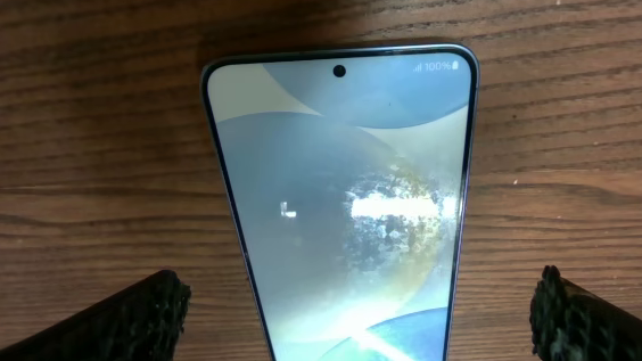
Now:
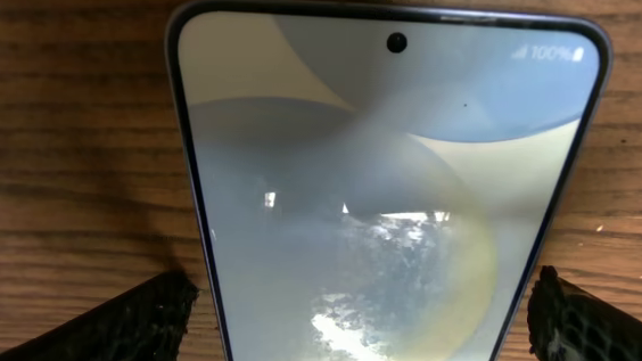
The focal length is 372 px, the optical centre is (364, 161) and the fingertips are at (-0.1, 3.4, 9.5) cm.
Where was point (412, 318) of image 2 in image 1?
[385, 259]
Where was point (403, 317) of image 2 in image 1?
[378, 258]
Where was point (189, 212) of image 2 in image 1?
[223, 196]
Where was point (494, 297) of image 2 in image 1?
[442, 237]
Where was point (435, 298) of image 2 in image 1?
[399, 242]
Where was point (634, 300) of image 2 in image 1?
[558, 236]
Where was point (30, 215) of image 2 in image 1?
[117, 208]
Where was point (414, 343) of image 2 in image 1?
[391, 280]
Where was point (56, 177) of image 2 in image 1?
[133, 179]
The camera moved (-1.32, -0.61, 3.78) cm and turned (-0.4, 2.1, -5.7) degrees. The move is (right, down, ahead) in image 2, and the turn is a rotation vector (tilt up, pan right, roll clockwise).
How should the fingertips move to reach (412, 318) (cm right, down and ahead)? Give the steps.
In image 1: (385, 259)
Lens distortion: small
Without the rotation = (385, 259) rotated by (0.4, -2.1, 5.7) degrees = (362, 257)
Shift in y = 257 - 318 = -61 px
Pixels from centre = 257 - 161 = 96 px
Depth = (focal length * move down - pixels from centre * move ahead) / shift = (372 * (-0.61) - 96 * 3.78) / (-61) = (-226.92 - 362.88) / (-61) = -589.8 / (-61) = 9.7 cm
Right of the camera = (x - centre x) * depth / focal length = (412 - 364) * 9.7 / 372 = 1.3 cm
Down from the camera = (y - centre y) * depth / focal length = (318 - 161) * 9.7 / 372 = 4.1 cm
Offset = (right, down, depth) - fingertips = (1.3, 4.1, 9.7) - (-0.1, 3.4, 9.5) = (1.4, 0.7, 0.2) cm
Would closing now pinch that exact spot? yes
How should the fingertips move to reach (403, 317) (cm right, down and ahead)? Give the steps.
In image 1: (378, 258)
Lens distortion: small
Without the rotation = (378, 258) rotated by (0.4, -2.1, 5.7) degrees = (355, 255)
Shift in y = 255 - 317 = -62 px
Pixels from centre = 255 - 161 = 94 px
Depth = (focal length * move down - pixels from centre * move ahead) / shift = (372 * (-0.61) - 94 * 3.78) / (-62) = (-226.92 - 355.32) / (-62) = -582.24 / (-62) = 9.4 cm
Right of the camera = (x - centre x) * depth / focal length = (403 - 364) * 9.4 / 372 = 1.0 cm
Down from the camera = (y - centre y) * depth / focal length = (317 - 161) * 9.4 / 372 = 3.9 cm
Offset = (right, down, depth) - fingertips = (1.0, 3.9, 9.4) - (-0.1, 3.4, 9.5) = (1.1, 0.5, -0.1) cm
Would closing now pinch that exact spot? yes
